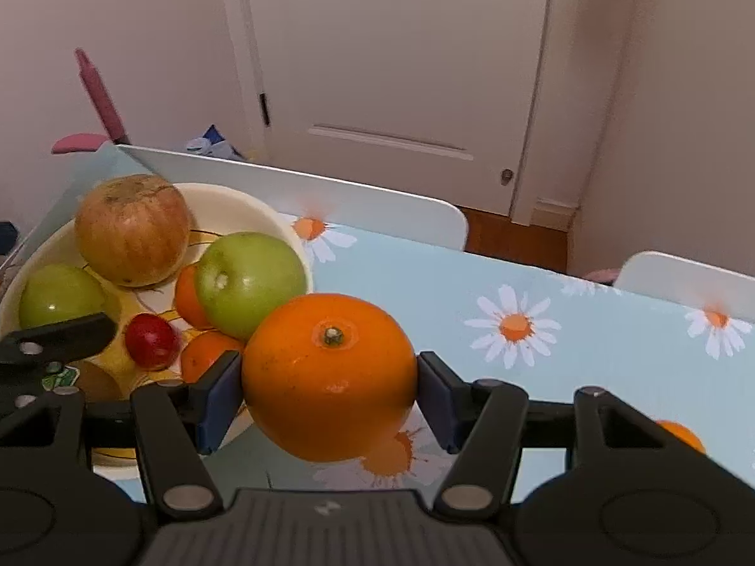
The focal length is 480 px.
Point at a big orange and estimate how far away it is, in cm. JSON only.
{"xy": [329, 374], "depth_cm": 11.9}
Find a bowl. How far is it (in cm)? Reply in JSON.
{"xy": [267, 213], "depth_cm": 28.6}
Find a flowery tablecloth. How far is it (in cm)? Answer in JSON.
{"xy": [606, 366], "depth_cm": 23.0}
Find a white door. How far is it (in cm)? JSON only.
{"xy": [402, 14], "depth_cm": 102.8}
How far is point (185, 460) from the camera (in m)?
0.067
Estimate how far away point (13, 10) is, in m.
0.596
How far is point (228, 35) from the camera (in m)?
1.223
